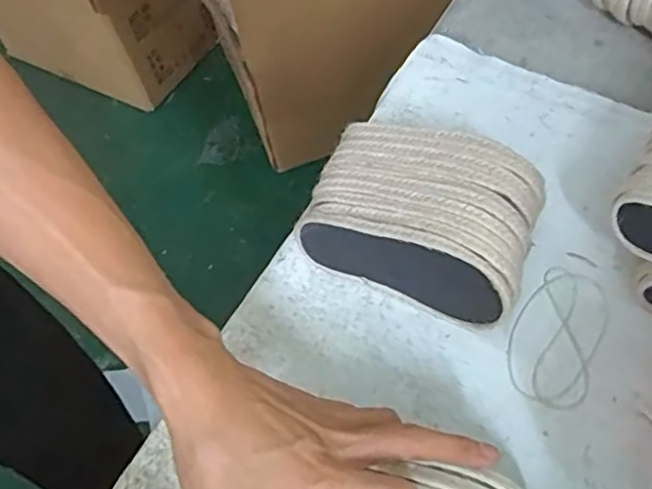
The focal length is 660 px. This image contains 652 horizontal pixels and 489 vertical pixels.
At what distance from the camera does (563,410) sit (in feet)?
1.443

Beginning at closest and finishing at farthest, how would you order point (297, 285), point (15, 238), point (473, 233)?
point (15, 238), point (473, 233), point (297, 285)

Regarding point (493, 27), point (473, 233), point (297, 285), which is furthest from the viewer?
point (493, 27)

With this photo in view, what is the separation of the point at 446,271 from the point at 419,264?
0.022 m

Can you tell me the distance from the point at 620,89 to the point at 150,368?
1.547 feet

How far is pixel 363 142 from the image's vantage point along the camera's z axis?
51.8cm

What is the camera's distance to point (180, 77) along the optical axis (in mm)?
1509

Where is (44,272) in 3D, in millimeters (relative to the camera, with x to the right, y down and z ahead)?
(-140, 14, 344)

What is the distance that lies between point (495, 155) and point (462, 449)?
21.3 centimetres

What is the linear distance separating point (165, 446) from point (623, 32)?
545 millimetres

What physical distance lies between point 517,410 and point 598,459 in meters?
0.060

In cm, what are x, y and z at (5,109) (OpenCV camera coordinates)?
(-15.3, -6.5, 33.0)

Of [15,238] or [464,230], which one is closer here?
[15,238]

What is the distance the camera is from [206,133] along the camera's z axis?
1.475 metres

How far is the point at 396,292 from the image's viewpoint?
19.56 inches

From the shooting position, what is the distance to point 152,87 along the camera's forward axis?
1.464 meters

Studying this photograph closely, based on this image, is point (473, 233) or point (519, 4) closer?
point (473, 233)

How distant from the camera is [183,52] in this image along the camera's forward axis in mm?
1469

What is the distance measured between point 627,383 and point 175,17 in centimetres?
122.6

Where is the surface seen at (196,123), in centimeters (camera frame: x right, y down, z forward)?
(-28.6, -27.1, 149.2)

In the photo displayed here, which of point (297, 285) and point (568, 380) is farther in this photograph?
point (297, 285)

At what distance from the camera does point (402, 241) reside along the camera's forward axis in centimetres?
45.6

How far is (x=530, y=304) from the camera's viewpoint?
483 millimetres
